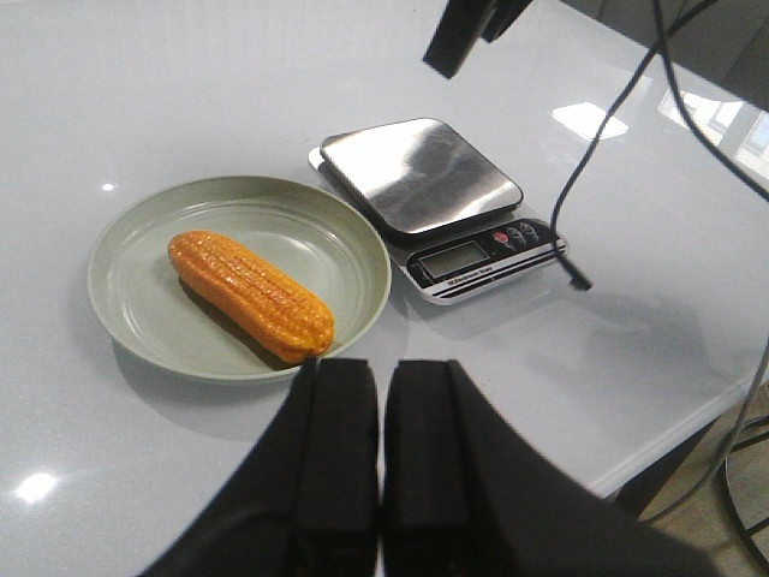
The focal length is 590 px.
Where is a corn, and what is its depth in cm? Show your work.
Location: (290, 321)
Endpoints: (231, 318), (272, 264)
Size in the image = √((272 − 231)² + (318 − 264)²) = 68 px
True size ≈ 4.2 cm
Distance = focal length × true size ÷ size in the image = 590 × 4.2 ÷ 68 = 36.4 cm
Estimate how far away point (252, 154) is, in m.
0.546
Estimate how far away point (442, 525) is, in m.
0.077
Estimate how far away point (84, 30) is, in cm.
67.7
